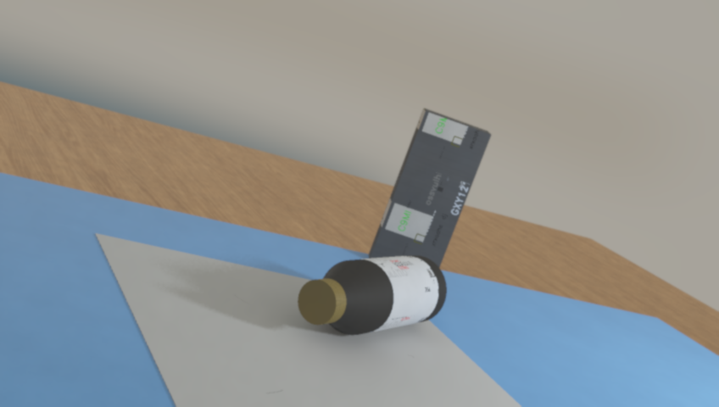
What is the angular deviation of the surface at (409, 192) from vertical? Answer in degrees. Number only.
0
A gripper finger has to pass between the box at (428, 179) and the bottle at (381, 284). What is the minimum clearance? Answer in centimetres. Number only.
13
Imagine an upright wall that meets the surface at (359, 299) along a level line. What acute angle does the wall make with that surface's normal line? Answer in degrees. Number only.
68
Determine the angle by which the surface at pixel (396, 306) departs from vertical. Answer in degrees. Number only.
8
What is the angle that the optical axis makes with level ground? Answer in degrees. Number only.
11
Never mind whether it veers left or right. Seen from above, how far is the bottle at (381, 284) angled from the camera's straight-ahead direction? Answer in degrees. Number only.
28
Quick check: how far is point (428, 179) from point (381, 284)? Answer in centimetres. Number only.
25
